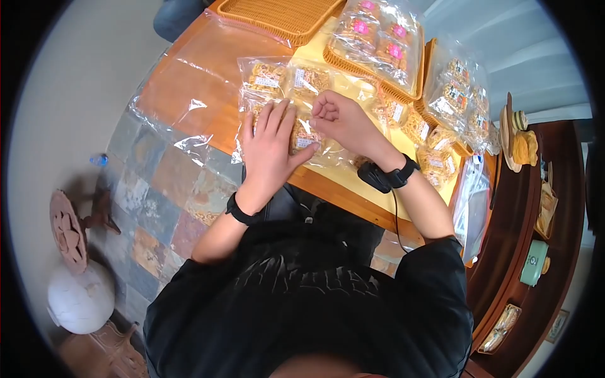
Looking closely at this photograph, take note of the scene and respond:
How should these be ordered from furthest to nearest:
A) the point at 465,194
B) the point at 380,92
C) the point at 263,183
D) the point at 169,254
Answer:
the point at 169,254
the point at 465,194
the point at 380,92
the point at 263,183

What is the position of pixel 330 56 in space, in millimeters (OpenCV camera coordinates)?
(55, -275, 340)

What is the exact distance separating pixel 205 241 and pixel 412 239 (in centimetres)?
48.6

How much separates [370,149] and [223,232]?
0.946 feet

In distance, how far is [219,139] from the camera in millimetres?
342

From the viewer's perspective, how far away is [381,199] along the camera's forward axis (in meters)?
0.403

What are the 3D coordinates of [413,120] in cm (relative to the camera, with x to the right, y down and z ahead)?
(25.7, -15.6, 38.6)

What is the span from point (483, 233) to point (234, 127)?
0.866 metres

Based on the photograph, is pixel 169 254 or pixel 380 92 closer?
pixel 380 92

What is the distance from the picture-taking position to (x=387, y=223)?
411 mm

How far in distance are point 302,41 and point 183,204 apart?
106.3 centimetres

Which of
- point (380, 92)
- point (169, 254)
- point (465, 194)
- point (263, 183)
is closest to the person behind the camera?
point (263, 183)

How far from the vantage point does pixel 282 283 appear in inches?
10.65

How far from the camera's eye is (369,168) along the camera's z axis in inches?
12.62

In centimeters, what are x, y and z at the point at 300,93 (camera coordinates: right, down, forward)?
(-0.8, -18.2, 34.9)

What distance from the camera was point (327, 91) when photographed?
0.286m

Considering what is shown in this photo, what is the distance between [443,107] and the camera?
317 mm

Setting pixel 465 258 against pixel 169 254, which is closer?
pixel 465 258

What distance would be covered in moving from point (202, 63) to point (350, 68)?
1.084ft

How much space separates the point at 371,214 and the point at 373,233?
0.208m

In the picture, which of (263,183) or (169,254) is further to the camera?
(169,254)

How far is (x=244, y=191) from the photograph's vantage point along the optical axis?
12.54 inches

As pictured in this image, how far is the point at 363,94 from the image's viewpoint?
0.377m
